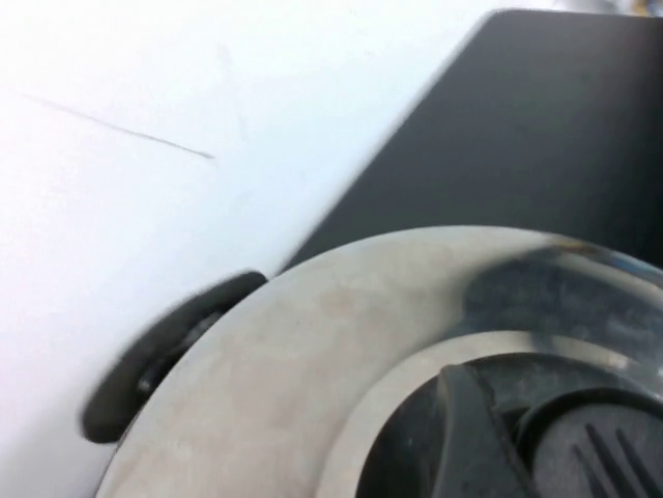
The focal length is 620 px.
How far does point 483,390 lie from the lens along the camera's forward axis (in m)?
0.10

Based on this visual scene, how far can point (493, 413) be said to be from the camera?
0.302 feet

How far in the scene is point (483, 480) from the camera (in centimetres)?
7.4

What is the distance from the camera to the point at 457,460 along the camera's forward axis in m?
0.08

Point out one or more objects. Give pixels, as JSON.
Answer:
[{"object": "knob", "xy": [596, 447]}]
